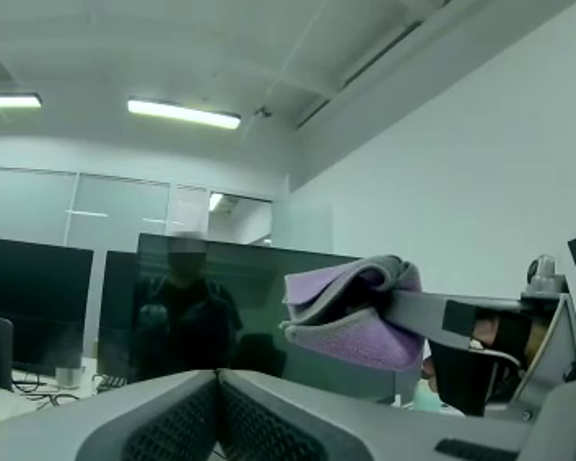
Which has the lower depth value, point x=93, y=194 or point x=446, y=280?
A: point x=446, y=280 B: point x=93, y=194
A
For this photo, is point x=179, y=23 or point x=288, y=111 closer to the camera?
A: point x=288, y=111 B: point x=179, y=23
B
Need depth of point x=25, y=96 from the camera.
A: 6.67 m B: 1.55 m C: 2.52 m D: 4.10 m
B
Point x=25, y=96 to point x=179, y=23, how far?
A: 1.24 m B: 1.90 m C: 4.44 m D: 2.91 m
B
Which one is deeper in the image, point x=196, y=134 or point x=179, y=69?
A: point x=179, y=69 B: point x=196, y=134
B
